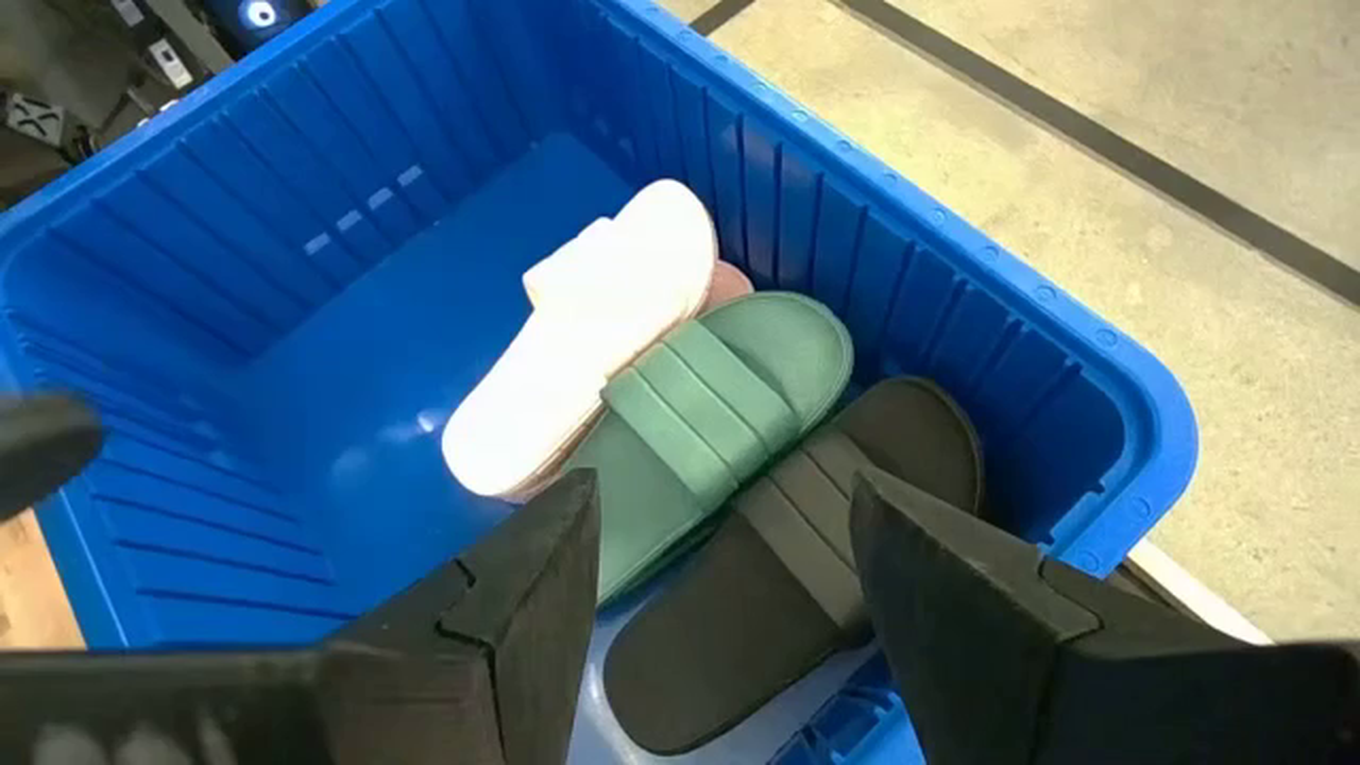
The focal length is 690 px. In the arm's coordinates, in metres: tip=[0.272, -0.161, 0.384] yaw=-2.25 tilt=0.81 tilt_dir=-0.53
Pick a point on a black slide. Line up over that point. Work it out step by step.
Black slide: at (757, 613)
Where the gripper would land: (779, 643)
Offset right in the picture ~ -0.010 m
Offset up in the picture ~ 0.016 m
Picture right, in the arm's axes = (cos(yaw), sin(yaw)) = (cos(-2.25), sin(-2.25)) = (-0.628, -0.778)
Picture up, in the arm's axes = (-sin(yaw), cos(yaw)) = (0.778, -0.628)
Move = offset right * picture right + offset up * picture up = -0.010 * (-0.628, -0.778) + 0.016 * (0.778, -0.628) = (0.019, -0.002) m
Goal = tip + move = (0.272, -0.161) + (0.019, -0.002) = (0.291, -0.163) m
Distance to move = sqrt(0.019**2 + (-0.002)**2) = 0.019 m
Lined up before the move (within 0.02 m)? 0.019 < 0.02, so yes
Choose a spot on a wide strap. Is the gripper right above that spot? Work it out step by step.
Wide strap: at (706, 413)
Where the gripper would land: (779, 643)
Offset right in the picture ~ -0.032 m
Offset up in the picture ~ 0.118 m
Picture right, in the arm's axes = (cos(yaw), sin(yaw)) = (cos(-2.25), sin(-2.25)) = (-0.628, -0.778)
Picture up, in the arm's axes = (-sin(yaw), cos(yaw)) = (0.778, -0.628)
Move = offset right * picture right + offset up * picture up = -0.032 * (-0.628, -0.778) + 0.118 * (0.778, -0.628) = (0.112, -0.049) m
Goal = tip + move = (0.272, -0.161) + (0.112, -0.049) = (0.384, -0.210) m
Distance to move = sqrt(0.112**2 + (-0.049)**2) = 0.122 m
Lined up (within 0.02 m)? 0.122 >= 0.02, so no
